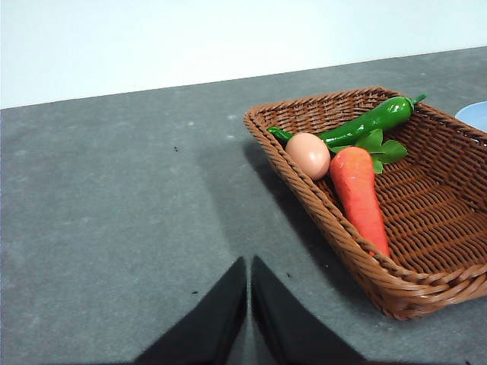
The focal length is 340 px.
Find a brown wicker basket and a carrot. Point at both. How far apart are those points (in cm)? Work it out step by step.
Brown wicker basket: at (431, 193), depth ~ 33.5 cm
Carrot: at (352, 174), depth ~ 30.6 cm
Offset in the image plane ~ 8.6 cm
Depth offset = 33.5 - 30.6 = 2.9 cm
Distance = sqrt(offset in the image plane**2 + depth offset**2) = sqrt(8.6**2 + 2.9**2) = 9.1 cm
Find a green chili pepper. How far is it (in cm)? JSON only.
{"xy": [393, 112], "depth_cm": 38.5}
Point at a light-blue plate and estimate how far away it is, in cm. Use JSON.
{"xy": [472, 114], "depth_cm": 44.8}
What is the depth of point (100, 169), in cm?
43.4
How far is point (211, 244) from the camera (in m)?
0.310
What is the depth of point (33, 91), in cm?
64.8
